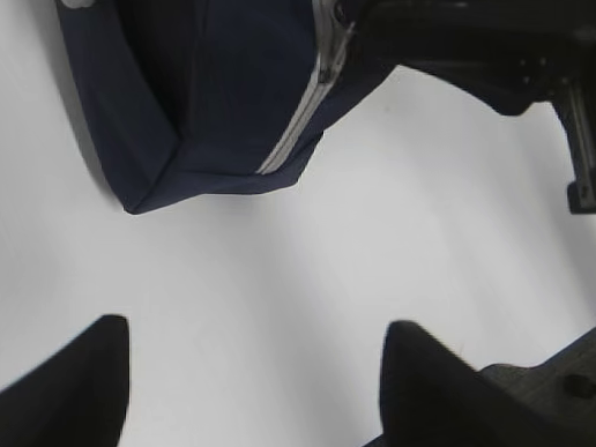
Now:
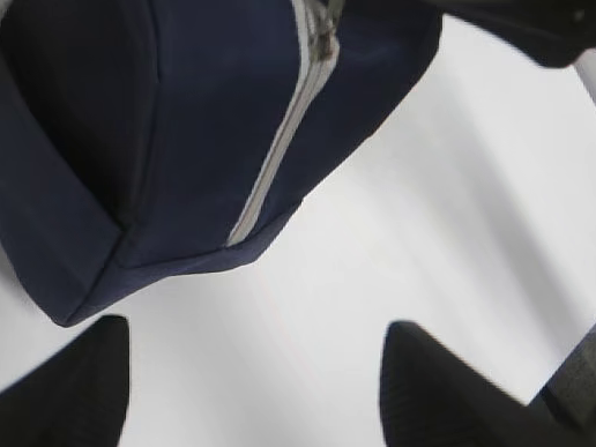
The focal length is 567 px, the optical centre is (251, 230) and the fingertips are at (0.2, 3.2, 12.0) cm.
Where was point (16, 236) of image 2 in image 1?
[108, 134]
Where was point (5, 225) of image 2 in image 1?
[101, 127]
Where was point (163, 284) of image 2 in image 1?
[215, 197]
